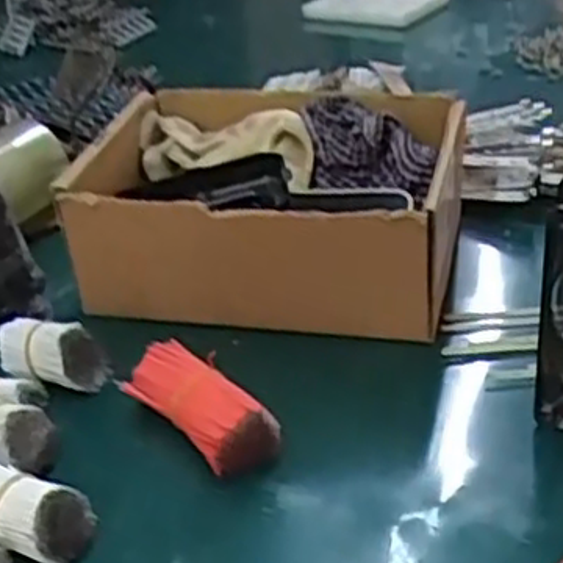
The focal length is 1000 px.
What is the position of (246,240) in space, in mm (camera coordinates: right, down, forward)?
(-18, -21, 527)

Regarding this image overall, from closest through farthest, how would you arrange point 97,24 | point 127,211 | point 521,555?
point 521,555, point 127,211, point 97,24

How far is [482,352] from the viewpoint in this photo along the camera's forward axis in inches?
21.26

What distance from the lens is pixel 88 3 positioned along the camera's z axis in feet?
3.645

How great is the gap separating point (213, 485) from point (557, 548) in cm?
15.6

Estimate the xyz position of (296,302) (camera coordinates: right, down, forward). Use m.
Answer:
(0.008, 0.012, 0.552)

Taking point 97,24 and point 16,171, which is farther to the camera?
point 97,24

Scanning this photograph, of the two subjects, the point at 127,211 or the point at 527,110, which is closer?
the point at 127,211

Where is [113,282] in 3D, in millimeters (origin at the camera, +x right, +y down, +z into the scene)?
(-96, 1, 574)

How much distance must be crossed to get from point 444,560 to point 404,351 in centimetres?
16.9

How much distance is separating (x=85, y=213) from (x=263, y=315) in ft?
0.368

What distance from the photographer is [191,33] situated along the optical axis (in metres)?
1.544

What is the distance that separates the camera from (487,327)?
55.6cm

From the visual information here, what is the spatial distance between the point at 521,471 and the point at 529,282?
0.544ft

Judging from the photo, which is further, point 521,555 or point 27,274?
point 27,274

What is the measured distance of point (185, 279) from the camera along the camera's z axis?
0.555 metres

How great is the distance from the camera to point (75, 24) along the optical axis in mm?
1104

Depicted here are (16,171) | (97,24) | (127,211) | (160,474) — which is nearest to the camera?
(160,474)

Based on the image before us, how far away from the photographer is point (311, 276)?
538mm

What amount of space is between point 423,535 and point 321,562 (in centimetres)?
4.5

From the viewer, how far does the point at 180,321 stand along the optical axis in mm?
578

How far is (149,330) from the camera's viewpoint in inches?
23.03

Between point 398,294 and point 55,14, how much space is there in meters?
0.736
